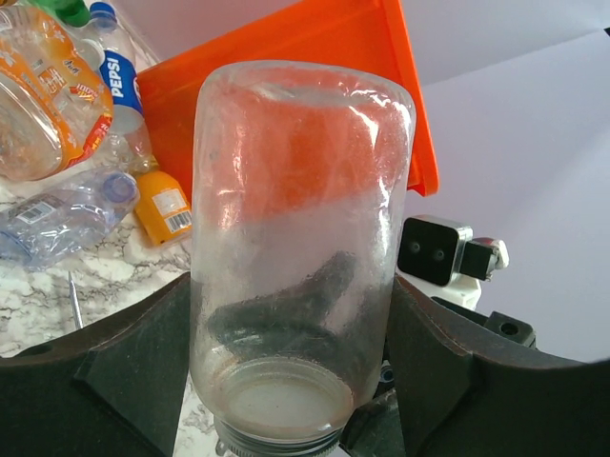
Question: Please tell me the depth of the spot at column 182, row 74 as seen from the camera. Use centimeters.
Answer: about 47.2 cm

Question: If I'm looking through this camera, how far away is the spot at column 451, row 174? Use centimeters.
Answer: about 83.7 cm

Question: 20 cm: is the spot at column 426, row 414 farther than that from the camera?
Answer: no

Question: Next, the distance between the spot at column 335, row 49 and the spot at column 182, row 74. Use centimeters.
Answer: about 19.6 cm

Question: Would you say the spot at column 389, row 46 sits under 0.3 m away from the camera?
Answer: no

